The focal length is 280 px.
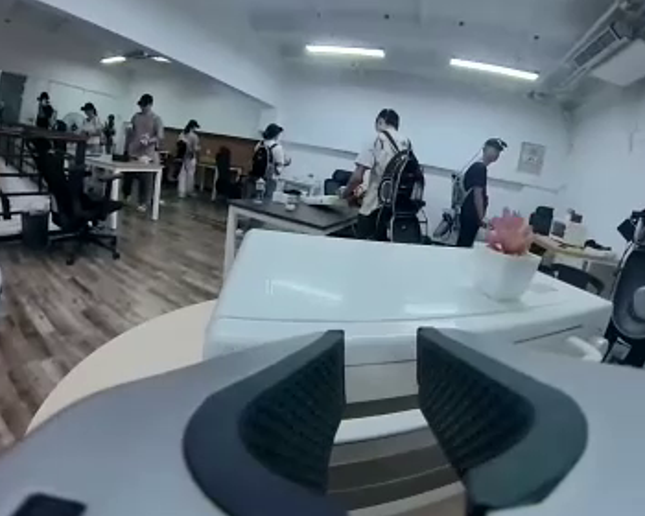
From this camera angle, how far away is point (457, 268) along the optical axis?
1.056ft

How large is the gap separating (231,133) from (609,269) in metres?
5.913

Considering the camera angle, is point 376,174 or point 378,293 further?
point 376,174

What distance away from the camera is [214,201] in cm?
515.4

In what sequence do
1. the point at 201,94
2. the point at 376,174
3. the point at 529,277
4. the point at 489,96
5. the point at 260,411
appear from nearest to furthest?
the point at 260,411, the point at 529,277, the point at 376,174, the point at 489,96, the point at 201,94

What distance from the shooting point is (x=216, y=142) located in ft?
15.898

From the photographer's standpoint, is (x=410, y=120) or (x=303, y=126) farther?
(x=303, y=126)

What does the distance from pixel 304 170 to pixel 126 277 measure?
3.641 meters

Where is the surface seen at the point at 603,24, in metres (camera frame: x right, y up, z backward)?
(2.668, 2.150, -1.199)

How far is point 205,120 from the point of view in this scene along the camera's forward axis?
4.502 m

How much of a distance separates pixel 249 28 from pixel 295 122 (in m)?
1.873

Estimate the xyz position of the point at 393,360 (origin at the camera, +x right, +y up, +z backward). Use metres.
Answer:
(0.044, -0.067, -0.176)

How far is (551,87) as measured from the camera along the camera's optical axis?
281.5 cm

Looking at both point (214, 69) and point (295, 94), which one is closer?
point (214, 69)

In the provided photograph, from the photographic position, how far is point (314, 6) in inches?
116.37

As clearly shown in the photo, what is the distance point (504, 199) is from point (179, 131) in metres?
5.733

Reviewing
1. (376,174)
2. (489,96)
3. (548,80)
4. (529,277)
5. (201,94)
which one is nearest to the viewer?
(529,277)

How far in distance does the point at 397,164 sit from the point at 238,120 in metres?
4.110

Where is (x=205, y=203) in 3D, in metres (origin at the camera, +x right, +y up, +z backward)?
(-2.139, 0.918, -4.933)

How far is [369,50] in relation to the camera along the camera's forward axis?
3038mm

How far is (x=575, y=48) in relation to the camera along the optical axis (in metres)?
1.743

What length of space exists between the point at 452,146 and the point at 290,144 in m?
3.002

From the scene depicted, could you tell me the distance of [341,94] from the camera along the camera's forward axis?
14.666 ft
